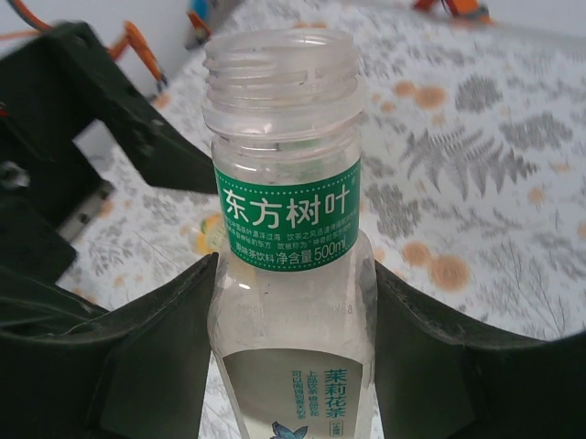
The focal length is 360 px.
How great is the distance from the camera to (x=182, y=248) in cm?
54.5

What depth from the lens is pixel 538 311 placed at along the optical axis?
35.4cm

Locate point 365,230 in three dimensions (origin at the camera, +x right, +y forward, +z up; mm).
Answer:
(89, 453, -16)

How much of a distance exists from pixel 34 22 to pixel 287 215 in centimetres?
72.5

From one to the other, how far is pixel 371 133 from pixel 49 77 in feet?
1.33

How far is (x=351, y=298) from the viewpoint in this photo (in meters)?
0.11

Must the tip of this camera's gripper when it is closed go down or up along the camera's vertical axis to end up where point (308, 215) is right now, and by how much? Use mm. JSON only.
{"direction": "up", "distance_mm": 20}

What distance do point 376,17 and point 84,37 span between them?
21.43 inches

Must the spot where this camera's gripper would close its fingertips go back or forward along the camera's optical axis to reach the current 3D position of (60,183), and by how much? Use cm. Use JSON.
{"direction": "forward", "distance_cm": 5.1}

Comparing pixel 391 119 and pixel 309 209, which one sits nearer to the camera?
pixel 309 209

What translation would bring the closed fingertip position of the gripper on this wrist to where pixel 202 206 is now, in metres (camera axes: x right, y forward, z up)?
(-0.143, 0.416, 0.038)

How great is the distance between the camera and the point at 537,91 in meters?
0.45

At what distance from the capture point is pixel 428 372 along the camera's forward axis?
77 millimetres

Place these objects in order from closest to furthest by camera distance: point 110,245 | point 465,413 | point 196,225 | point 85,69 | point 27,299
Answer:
point 465,413 < point 27,299 < point 85,69 < point 196,225 < point 110,245

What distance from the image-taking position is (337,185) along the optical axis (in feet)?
0.30

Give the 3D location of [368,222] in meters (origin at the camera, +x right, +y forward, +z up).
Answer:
(0.093, 0.456, -0.006)

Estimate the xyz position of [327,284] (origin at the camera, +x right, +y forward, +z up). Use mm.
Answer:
(9, 103, -19)

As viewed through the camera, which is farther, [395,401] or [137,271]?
[137,271]

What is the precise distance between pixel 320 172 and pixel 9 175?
0.17 meters

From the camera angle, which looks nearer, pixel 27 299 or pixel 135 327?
pixel 135 327

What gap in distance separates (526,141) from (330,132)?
439 mm

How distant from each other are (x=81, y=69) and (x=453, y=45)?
0.51 meters

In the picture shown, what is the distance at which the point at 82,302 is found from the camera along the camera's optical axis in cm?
15.2

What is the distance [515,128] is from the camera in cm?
43.9

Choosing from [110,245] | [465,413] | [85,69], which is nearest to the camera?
[465,413]

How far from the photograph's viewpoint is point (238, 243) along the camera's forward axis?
0.10 m

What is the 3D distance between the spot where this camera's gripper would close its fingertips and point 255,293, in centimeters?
4.6
